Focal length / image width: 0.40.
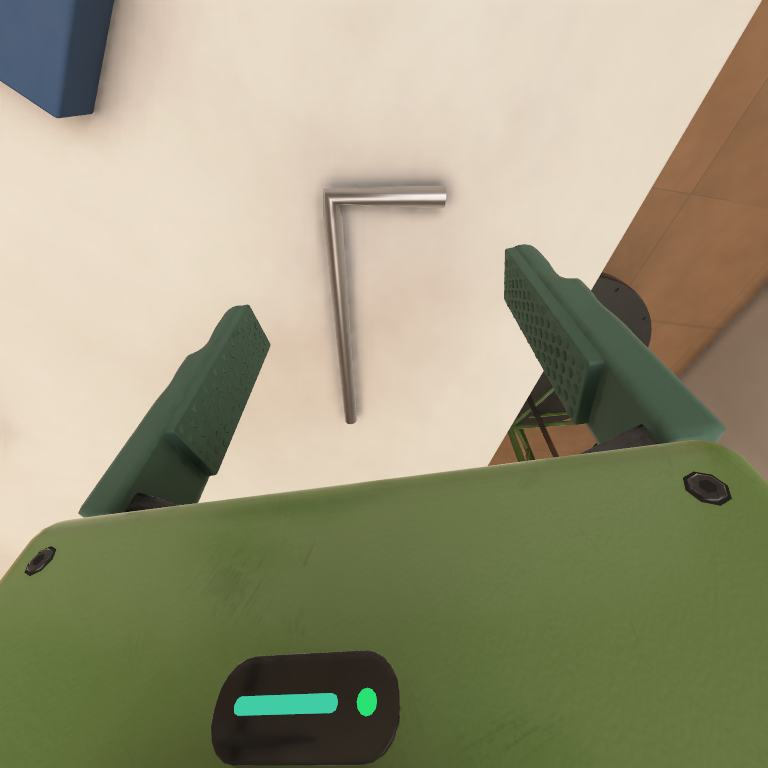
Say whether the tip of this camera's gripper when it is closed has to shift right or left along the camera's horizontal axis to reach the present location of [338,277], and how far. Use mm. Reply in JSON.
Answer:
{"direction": "left", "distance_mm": 23}

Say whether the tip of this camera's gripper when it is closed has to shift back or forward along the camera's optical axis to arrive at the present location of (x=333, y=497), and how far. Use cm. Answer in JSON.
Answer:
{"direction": "back", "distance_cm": 9.2}

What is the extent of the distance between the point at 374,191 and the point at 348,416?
165 mm

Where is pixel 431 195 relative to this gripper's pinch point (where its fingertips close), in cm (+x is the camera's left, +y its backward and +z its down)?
(-2.7, -2.6, -5.9)

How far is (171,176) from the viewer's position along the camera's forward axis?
0.17 metres

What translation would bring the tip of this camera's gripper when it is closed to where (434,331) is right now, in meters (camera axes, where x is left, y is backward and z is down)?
(-0.038, -0.092, -0.002)

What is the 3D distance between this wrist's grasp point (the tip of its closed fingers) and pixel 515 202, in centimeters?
10.3

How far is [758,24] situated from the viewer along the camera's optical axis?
648 millimetres

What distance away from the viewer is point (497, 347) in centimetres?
24.3

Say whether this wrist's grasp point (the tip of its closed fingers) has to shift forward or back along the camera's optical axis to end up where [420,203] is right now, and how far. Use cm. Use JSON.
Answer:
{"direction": "forward", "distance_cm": 2.9}

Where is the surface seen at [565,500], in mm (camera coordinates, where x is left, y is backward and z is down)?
(-23, -42, 15)

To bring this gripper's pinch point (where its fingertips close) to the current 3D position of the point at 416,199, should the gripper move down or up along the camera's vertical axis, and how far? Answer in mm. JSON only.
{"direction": "up", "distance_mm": 58}

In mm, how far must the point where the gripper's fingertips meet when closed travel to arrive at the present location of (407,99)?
94

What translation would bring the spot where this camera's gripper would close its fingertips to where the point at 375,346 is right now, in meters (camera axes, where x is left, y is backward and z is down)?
(0.003, -0.100, 0.008)

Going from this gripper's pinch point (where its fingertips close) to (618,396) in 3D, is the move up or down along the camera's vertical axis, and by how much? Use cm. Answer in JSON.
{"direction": "down", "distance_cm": 3.7}

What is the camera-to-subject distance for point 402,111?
0.505ft

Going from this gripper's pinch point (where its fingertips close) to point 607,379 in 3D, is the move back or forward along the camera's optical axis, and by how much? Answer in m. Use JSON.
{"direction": "back", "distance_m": 0.067}

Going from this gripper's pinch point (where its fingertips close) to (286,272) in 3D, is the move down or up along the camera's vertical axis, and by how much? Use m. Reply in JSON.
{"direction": "up", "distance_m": 0.033}
